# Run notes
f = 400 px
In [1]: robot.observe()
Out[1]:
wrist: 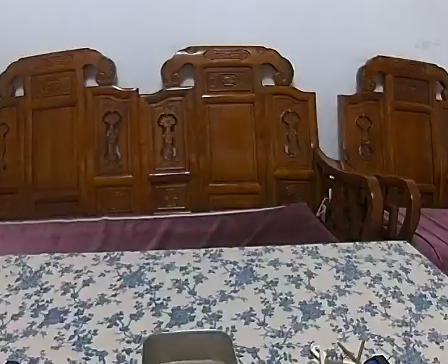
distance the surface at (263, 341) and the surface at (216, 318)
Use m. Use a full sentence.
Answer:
The actual distance between the surface at (263, 341) and the surface at (216, 318) is close to 0.10 m.
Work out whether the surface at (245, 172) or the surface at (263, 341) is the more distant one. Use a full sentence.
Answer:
Of the surface at (245, 172) and the surface at (263, 341), the more distant from the viewpoint is the surface at (245, 172).
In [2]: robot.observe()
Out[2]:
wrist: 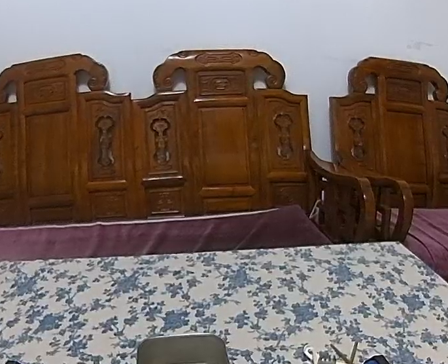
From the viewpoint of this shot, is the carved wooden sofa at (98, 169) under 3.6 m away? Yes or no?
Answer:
yes
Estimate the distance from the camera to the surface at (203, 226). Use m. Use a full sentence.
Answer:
The distance from the camera to the surface at (203, 226) is 1.44 m.
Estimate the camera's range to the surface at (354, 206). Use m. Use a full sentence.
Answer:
In this image, the depth of the surface at (354, 206) is roughly 1.16 m.
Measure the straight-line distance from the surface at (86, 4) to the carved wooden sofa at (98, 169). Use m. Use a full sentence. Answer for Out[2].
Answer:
distance from the surface at (86, 4) to the carved wooden sofa at (98, 169) is roughly 0.71 m
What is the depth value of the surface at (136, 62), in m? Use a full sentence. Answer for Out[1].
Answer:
The camera is separated from the surface at (136, 62) by 1.57 m.
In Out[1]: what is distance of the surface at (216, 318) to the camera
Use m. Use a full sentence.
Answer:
The distance from the camera to the surface at (216, 318) is 0.66 m.
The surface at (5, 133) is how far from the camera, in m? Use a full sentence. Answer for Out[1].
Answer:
The z-distance from the camera to the surface at (5, 133) is 1.52 m.
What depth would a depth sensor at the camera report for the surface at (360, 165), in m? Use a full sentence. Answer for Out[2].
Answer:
The distance between the lens and the surface at (360, 165) is 1.66 m.
